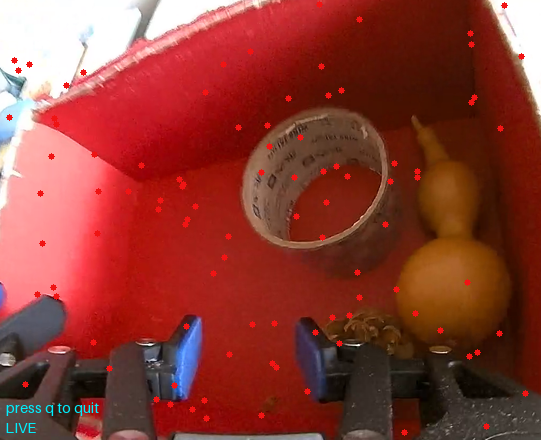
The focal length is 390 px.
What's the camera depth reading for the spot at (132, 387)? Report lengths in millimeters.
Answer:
That's 70 millimeters.
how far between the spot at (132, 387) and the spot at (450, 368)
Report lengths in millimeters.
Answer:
The distance is about 68 millimeters.
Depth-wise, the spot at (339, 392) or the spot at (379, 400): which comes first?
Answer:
Looks like the spot at (379, 400).
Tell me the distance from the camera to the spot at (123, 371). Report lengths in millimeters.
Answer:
Somewhere near 76 millimeters.
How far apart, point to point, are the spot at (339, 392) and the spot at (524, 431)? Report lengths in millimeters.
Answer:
About 49 millimeters apart.
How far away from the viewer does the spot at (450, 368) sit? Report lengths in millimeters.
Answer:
Its depth is about 77 millimeters.
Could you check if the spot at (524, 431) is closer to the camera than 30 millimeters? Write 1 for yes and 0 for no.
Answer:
0
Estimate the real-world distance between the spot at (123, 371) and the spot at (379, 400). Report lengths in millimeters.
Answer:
53 millimeters
